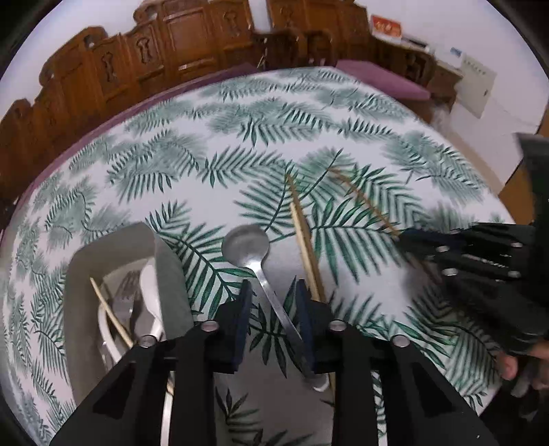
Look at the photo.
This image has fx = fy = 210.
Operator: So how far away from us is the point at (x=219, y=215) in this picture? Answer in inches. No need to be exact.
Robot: 8 inches.
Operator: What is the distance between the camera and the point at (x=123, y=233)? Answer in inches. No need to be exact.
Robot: 6 inches.
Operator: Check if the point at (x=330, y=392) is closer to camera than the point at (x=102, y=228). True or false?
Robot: True.
